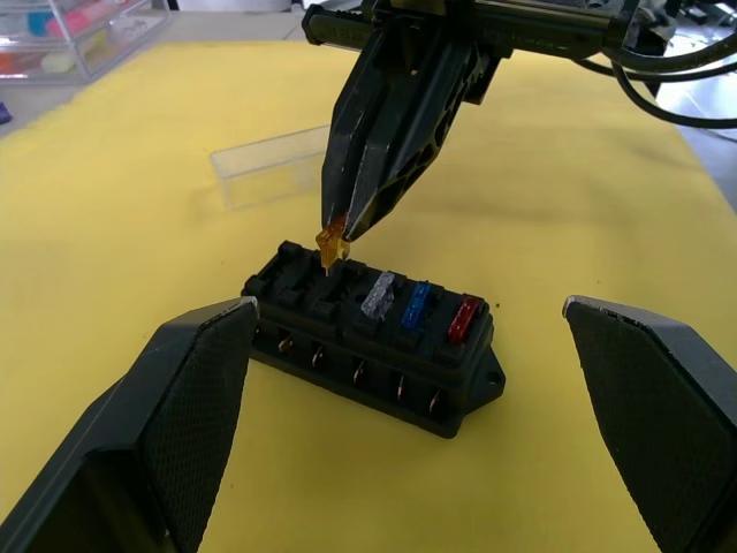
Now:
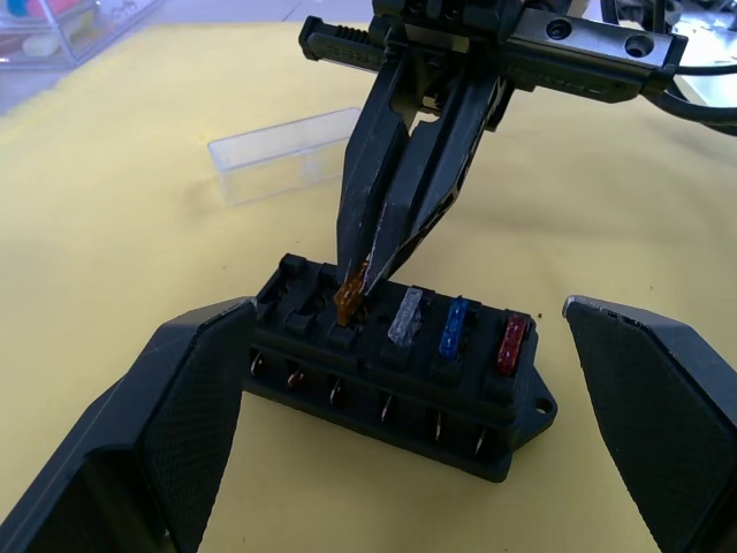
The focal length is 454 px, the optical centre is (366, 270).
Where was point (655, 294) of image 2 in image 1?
[601, 287]
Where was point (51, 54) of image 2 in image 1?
[67, 71]
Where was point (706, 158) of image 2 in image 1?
[661, 169]
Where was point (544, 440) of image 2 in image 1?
[492, 408]
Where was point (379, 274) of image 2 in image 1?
moved
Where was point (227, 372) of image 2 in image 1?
on the gripper
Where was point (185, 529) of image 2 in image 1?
on the gripper
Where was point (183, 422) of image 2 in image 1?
on the gripper
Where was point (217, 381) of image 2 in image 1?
on the gripper
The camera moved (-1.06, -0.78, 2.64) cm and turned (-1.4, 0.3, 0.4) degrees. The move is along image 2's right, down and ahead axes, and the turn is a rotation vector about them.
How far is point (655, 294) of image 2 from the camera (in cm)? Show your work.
Same point in image 1: (601, 287)
Lens distortion: small
With the camera's turn undone = (601, 287) rotated by (1.4, -0.3, -0.4) degrees = (598, 274)
Parallax in x = 598 − 655 = -57 px
Pixels from centre = 598 − 366 = 232 px
Depth = (focal length × move right − pixels from centre × move ahead) ÷ parallax = (454 × (-1.06) − 232 × 2.64) ÷ (-57) = (-481.24 − 612.48) ÷ (-57) = -1093.72 ÷ (-57) = 19.2 cm
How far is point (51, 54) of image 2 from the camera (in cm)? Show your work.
Same point in image 1: (67, 71)
Lens distortion: small
With the camera's turn undone = (67, 71) rotated by (1.4, -0.3, -0.4) degrees = (59, 59)
Parallax in x = 59 − 51 = 8 px, too small to triangulate
Estimated depth ≈ 45.0 cm
